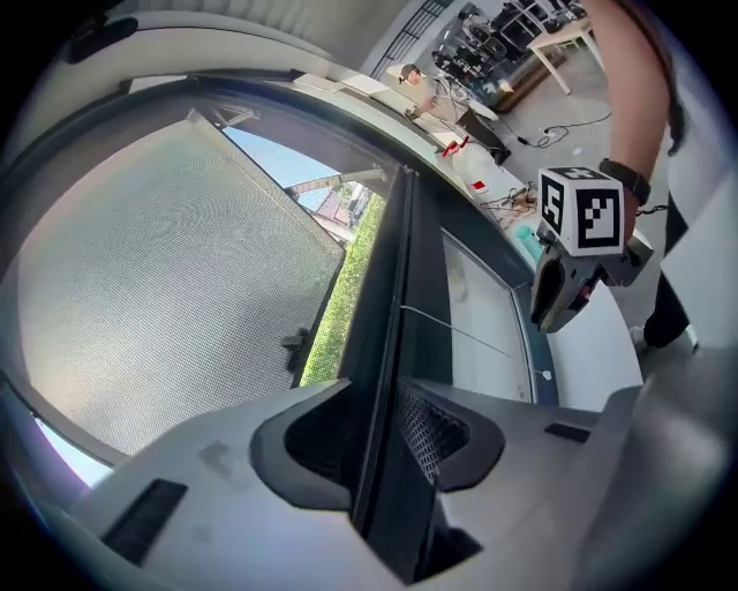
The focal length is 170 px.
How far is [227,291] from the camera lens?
33.6 cm

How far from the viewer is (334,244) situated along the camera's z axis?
61.7 centimetres

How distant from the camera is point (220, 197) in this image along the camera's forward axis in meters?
0.34

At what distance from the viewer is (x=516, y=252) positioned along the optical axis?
54.0 cm

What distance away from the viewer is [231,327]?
1.065ft

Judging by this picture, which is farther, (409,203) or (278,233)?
(278,233)

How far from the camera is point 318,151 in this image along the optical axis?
383mm

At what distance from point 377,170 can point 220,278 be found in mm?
467

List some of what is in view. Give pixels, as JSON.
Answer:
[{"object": "screen", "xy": [174, 287]}]

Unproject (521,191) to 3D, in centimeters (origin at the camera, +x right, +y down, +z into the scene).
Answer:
(92.9, -64.7, 78.5)

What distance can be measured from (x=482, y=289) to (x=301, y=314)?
64.4 centimetres

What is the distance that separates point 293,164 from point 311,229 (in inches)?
8.50

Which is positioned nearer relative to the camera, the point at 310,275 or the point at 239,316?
the point at 239,316

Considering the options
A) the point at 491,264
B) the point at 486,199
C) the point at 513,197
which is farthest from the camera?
the point at 486,199

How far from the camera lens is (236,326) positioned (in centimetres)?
33.5

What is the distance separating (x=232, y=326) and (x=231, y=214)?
0.969ft

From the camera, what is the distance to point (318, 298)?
1.737ft

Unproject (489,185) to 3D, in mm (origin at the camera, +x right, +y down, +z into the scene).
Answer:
(766, -718, 900)
